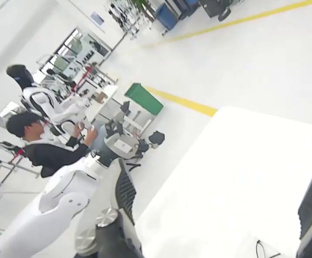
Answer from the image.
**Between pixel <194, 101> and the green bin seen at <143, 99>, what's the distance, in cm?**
83.2 centimeters.

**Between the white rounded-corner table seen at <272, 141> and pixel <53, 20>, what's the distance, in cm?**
725.9 centimeters.

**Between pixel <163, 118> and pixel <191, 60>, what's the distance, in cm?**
118.0 centimeters.

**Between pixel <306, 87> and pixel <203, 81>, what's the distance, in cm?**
139.6 centimeters.

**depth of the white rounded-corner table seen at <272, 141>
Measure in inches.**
18.1 inches.

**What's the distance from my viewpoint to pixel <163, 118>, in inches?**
108.7 inches.

